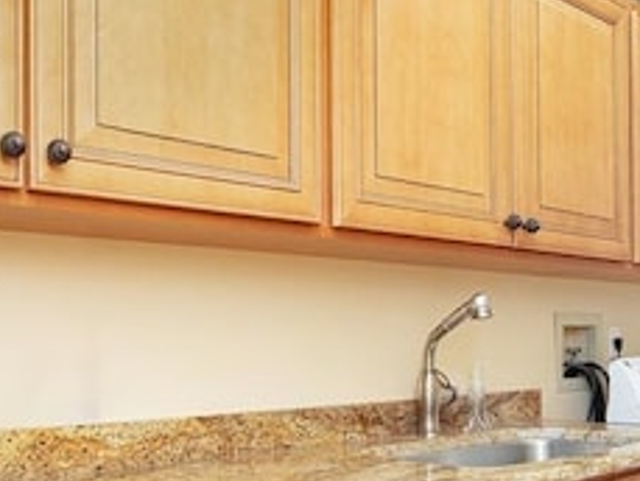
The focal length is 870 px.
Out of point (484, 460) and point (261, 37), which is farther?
point (484, 460)

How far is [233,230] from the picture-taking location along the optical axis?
1.52 m

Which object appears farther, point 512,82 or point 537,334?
point 537,334

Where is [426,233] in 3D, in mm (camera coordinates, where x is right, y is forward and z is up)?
(215, 1736, 11)

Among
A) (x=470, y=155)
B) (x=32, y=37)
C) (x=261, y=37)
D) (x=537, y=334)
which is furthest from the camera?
(x=537, y=334)

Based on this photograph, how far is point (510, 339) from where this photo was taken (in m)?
2.52

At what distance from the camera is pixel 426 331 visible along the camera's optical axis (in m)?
2.27

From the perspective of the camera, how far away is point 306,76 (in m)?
1.59

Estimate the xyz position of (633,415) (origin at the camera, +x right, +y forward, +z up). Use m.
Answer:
(0.91, 2.42, -0.51)

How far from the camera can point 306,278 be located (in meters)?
2.01

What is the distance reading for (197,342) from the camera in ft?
5.89

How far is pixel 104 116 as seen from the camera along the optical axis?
1.32 meters

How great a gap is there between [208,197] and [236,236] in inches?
7.0

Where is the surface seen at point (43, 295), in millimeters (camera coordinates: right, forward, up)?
(-492, 1596, -103)

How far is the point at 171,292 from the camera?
1.77 metres

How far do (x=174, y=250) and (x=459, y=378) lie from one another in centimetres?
95

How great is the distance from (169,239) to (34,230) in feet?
0.82

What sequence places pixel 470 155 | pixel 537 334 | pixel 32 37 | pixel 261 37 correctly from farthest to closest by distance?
pixel 537 334, pixel 470 155, pixel 261 37, pixel 32 37

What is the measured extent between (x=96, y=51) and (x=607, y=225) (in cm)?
141

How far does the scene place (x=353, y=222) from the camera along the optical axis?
161cm

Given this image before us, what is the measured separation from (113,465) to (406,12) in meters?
1.03

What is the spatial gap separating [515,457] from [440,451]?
0.33 meters

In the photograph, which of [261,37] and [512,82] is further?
[512,82]
